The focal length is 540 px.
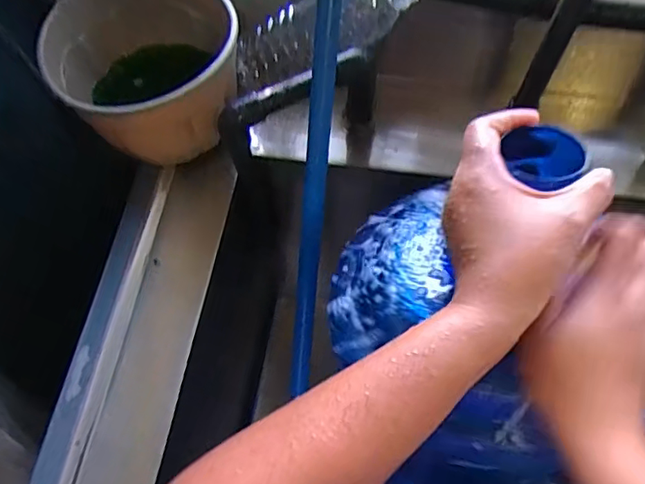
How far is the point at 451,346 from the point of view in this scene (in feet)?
0.929

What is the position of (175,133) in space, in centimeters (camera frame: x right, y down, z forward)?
(-13.0, -9.5, 48.5)

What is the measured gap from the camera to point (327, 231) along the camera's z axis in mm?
649

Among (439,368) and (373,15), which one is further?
(373,15)

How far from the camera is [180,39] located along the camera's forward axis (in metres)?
0.584

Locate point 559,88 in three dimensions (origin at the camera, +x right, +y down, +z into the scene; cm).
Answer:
(27.8, -17.8, 66.8)

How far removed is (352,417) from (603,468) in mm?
128

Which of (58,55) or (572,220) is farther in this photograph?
(58,55)

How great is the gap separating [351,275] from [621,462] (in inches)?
8.71

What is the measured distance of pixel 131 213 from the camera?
0.518 metres

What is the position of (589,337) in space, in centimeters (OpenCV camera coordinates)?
(14.6, 5.3, 30.0)

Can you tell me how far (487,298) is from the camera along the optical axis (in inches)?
11.44

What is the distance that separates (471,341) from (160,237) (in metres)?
0.335

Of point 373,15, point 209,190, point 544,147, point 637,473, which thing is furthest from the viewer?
point 209,190

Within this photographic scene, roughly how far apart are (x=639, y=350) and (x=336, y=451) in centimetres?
17.7

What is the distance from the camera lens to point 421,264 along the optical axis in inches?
15.55

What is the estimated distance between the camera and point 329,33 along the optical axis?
0.457 meters

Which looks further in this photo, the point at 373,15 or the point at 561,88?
the point at 561,88

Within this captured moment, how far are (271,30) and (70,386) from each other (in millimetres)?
365

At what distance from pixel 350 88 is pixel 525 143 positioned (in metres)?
0.232

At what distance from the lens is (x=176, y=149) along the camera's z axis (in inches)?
19.80

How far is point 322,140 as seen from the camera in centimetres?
49.3

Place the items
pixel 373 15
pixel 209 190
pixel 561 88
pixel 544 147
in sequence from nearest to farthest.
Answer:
pixel 544 147
pixel 373 15
pixel 209 190
pixel 561 88
